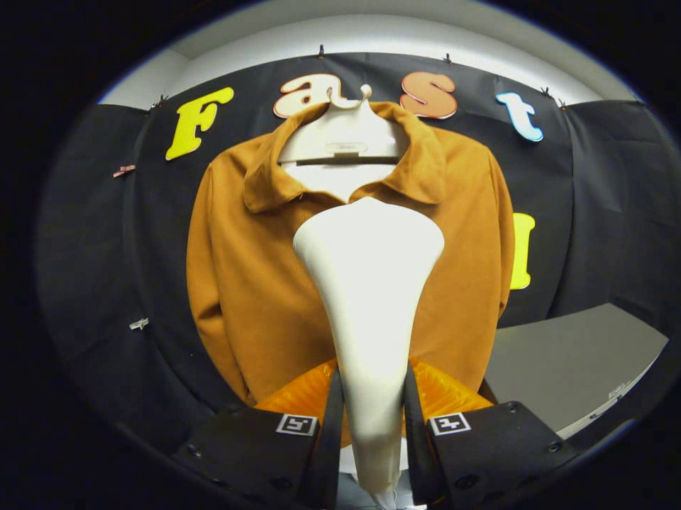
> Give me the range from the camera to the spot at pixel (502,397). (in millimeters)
190 millimeters
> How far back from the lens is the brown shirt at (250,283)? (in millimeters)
218 millimeters
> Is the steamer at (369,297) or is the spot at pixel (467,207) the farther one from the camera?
The spot at pixel (467,207)
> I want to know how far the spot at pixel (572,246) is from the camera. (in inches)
25.6 inches
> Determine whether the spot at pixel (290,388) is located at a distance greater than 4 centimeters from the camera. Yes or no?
Yes
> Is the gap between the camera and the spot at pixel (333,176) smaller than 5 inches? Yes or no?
No
